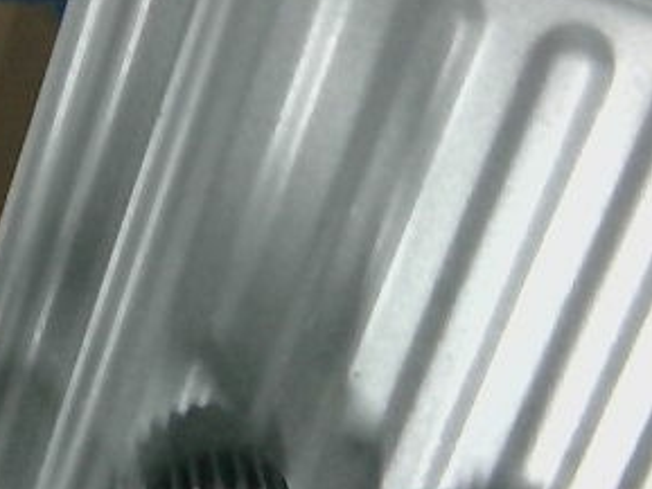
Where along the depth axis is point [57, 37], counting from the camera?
130 mm.
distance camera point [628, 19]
156 mm.
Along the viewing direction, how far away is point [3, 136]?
144 mm.
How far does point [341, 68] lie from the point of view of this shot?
150 mm.
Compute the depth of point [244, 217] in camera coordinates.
153 mm.
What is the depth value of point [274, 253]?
155 mm.
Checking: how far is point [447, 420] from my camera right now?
168 mm.
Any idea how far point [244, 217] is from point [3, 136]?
37 mm.
